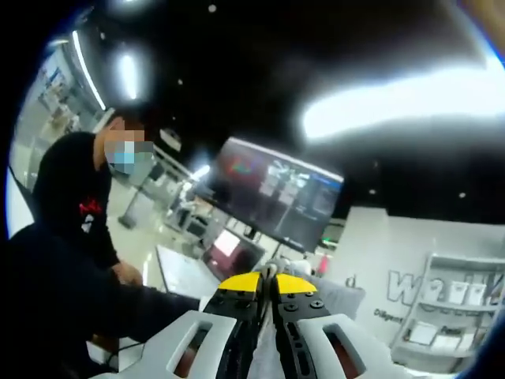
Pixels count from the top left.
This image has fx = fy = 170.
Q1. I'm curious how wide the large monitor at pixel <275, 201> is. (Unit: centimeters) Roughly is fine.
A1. 34

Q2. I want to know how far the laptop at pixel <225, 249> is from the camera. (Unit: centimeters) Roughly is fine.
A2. 72

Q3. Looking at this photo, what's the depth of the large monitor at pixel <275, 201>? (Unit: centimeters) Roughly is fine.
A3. 67

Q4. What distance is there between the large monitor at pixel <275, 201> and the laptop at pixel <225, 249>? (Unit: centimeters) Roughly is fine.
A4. 32

